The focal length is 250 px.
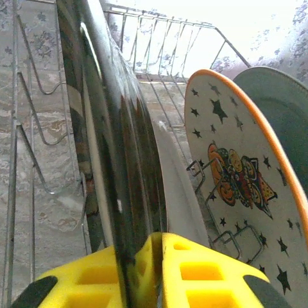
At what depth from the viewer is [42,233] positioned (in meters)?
0.266

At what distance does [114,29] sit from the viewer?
1.412ft

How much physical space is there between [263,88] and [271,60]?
1.285ft

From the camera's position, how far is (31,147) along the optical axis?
330 millimetres

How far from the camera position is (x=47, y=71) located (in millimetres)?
437

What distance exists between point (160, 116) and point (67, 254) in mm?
264

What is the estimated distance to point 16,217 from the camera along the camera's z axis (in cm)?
27.0

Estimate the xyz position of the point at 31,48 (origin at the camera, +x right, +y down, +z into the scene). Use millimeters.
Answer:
(-213, -183, 426)

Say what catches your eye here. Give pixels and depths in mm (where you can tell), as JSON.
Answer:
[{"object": "striped plate", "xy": [114, 128], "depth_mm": 56}, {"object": "star plate", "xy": [236, 173]}]

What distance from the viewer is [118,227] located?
0.184 ft

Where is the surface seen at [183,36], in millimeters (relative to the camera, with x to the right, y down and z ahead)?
(54, -220, 468)

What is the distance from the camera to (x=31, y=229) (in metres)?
0.265

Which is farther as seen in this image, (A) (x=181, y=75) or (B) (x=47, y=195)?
(A) (x=181, y=75)

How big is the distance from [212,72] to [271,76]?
0.177 feet

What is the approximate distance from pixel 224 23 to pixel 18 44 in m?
0.368

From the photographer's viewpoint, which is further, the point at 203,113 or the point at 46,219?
the point at 46,219

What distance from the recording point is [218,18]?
454 mm

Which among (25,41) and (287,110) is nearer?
(287,110)
